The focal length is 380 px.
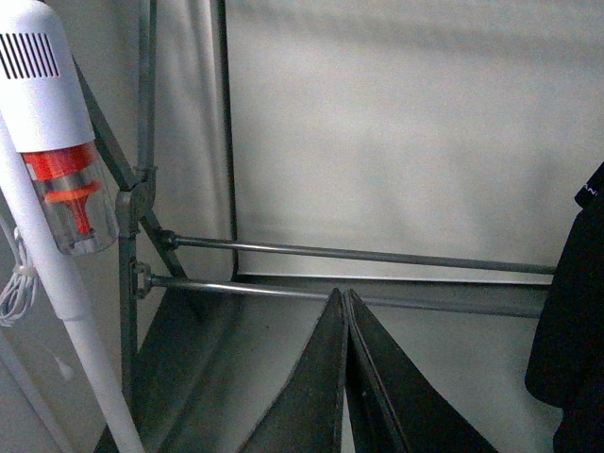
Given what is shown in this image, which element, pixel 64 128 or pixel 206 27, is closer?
pixel 64 128

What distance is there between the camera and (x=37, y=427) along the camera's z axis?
2.244ft

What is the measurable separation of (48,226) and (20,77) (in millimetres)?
194

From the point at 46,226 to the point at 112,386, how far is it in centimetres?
31.5

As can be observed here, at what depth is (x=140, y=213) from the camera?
84.0 cm

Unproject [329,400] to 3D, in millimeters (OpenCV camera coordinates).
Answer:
(5, 29, 63)

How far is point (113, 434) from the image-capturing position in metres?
0.70

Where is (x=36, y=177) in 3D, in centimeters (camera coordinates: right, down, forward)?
(-34.7, -7.1, 48.8)

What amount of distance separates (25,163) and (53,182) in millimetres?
38

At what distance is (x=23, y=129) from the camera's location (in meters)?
0.46

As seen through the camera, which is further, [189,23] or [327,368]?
[189,23]

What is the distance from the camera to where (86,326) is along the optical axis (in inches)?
23.32

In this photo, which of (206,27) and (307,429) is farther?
(206,27)

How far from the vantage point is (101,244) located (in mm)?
563

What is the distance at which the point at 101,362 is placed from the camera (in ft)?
2.07

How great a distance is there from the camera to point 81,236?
540mm

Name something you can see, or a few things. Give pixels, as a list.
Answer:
- orange-and-clear bin [71, 198]

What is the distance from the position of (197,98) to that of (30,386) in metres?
0.85
